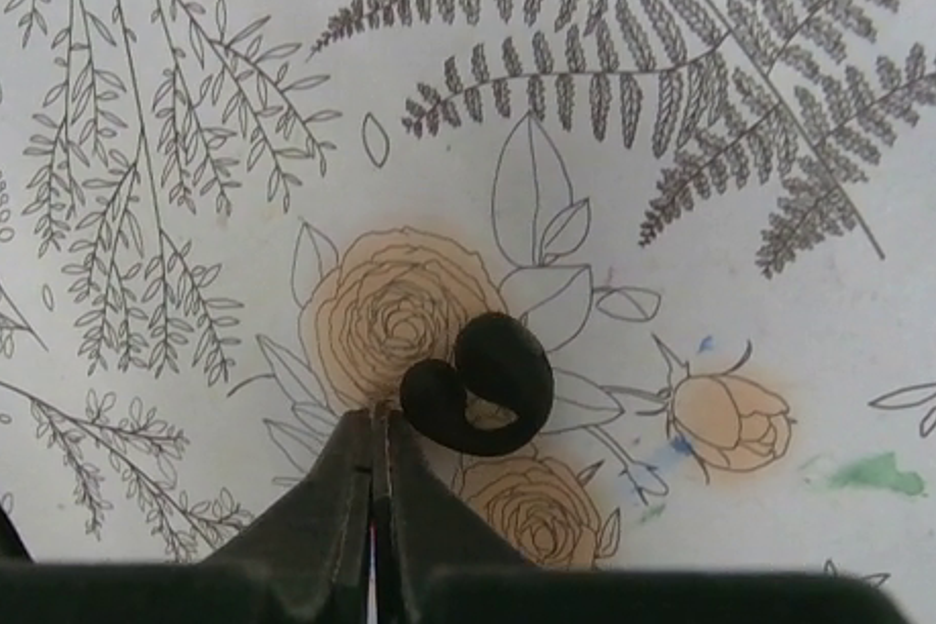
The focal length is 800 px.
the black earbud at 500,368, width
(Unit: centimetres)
2.6
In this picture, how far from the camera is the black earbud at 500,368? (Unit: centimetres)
14.0
